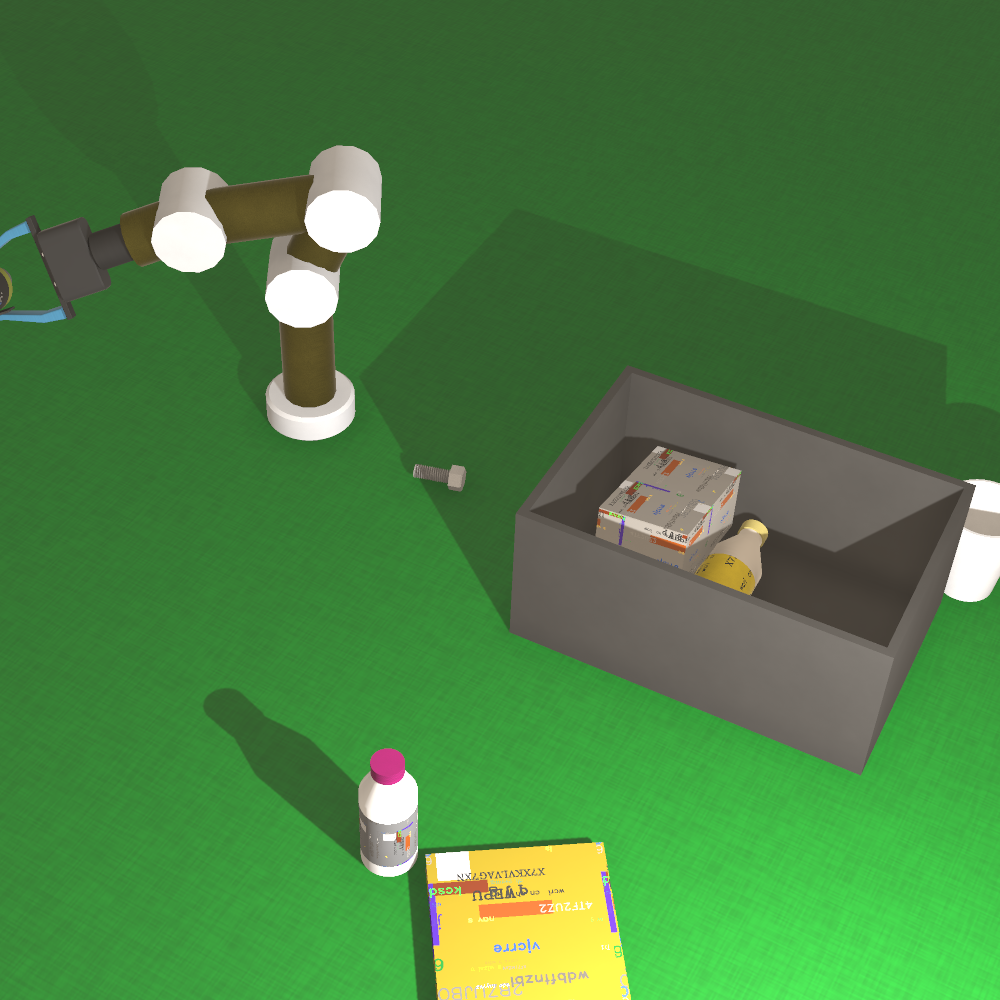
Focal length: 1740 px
Input: In this picture, how far from the camera is point column 670, row 422, in feet? A rough figure will do.
Output: Its depth is about 6 feet.
Input: What distance separates the bottle seen at column 388, row 815 from the camera, in feet? A rough figure will do.
Output: Its depth is about 5 feet.
Input: Between the bolt seen at column 443, row 475 and point column 597, row 139, which is at greater depth?
Output: Point column 597, row 139 is more distant.
Input: what depth is the cup seen at column 977, row 549 at
Measure in feet. A rough figure will do.
Output: It's 6 feet away.
Input: Find the depth of point column 567, row 876. Measure in feet. A rough figure will do.
Output: It's 5 feet away.
Input: I need the actual distance from the box seen at column 671, row 508 to the cup seen at column 977, row 549, not the on-screen one. Measure in feet. A rough figure will do.
Output: That's roughly 1 foot.
Input: Can you tell me whether point column 775, row 404 or point column 565, row 548 is closer to the camera?
Output: Looks like point column 565, row 548.
Input: For the log: distance between point column 682, row 629 and the bottle seen at column 388, row 815, in feet? A rough figure will do.
Output: 1 foot or so.
